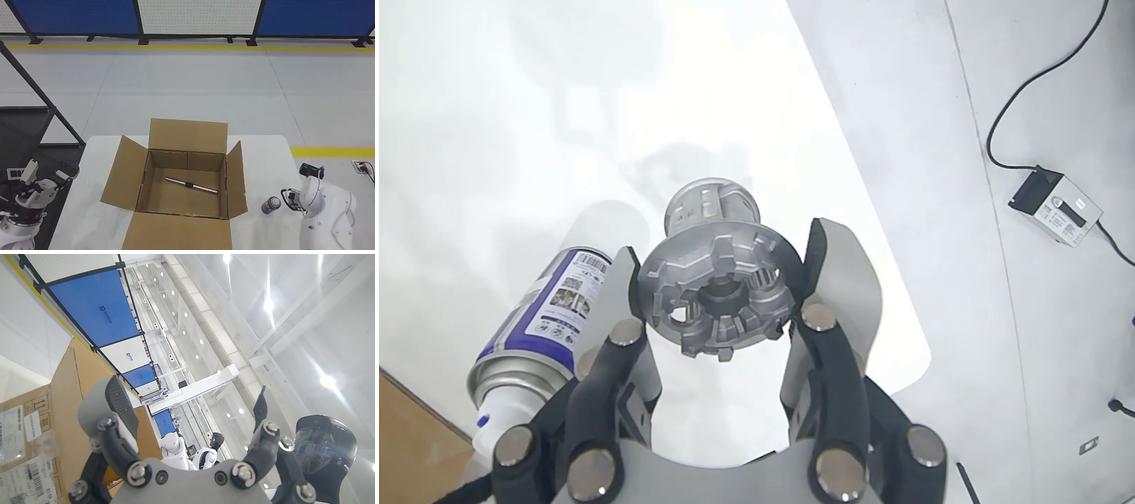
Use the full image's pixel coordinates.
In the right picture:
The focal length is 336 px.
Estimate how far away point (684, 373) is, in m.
0.256
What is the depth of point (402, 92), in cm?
15.6
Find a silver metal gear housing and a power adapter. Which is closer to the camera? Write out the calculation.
Silver metal gear housing: pixel (716, 295), depth ≈ 11.0 cm
Power adapter: pixel (1057, 210), depth ≈ 89.1 cm
Comparison: 11.0 < 89.1
Answer: silver metal gear housing
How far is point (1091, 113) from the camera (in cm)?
84.0
